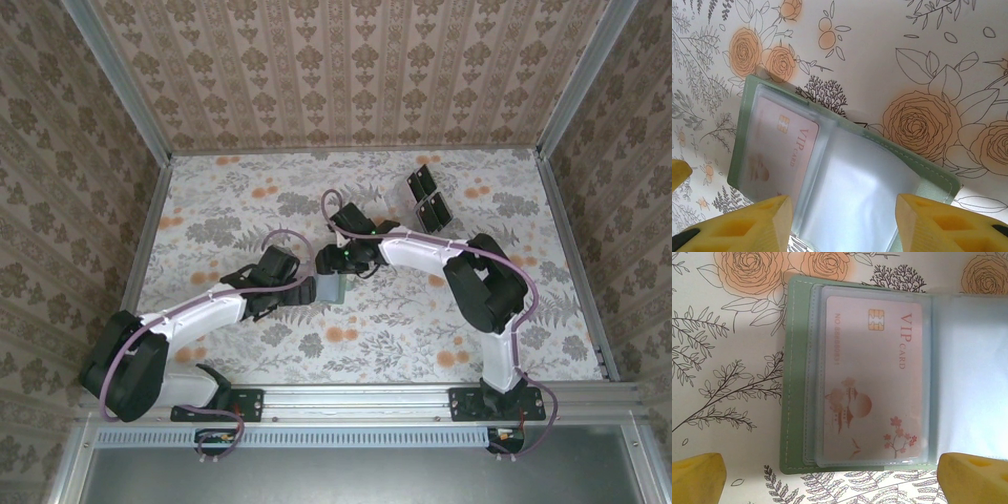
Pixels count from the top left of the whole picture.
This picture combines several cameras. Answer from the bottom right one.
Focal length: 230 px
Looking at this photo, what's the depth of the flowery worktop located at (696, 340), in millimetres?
Roughly 122 mm.
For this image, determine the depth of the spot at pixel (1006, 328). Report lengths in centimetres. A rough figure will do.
Roughly 14 cm.
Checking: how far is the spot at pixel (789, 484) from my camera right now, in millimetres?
Roughly 126 mm.
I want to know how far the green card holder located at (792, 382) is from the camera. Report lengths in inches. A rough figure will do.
I'd say 5 in.
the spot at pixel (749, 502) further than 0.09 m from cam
yes
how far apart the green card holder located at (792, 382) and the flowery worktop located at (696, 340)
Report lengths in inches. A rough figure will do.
Somewhere around 2 in.
